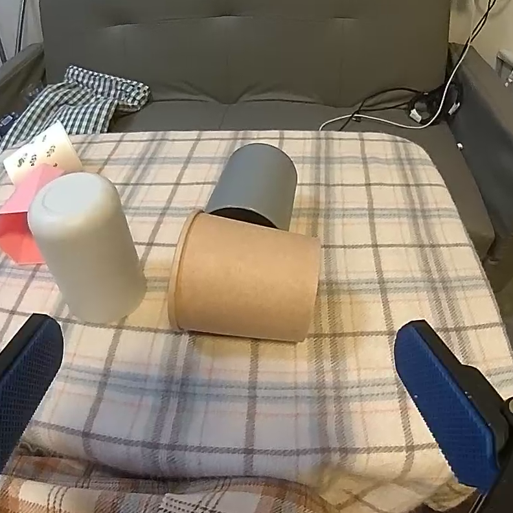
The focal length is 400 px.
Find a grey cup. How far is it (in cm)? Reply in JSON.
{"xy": [257, 187], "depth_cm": 31.1}
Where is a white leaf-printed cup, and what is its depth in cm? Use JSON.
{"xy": [43, 155], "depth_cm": 40.6}
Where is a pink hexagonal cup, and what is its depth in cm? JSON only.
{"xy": [17, 226], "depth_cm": 32.0}
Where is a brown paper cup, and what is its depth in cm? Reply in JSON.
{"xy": [244, 281], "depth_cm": 23.6}
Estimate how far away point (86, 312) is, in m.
0.289
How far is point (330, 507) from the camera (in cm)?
19.4
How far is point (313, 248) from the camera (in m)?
0.249
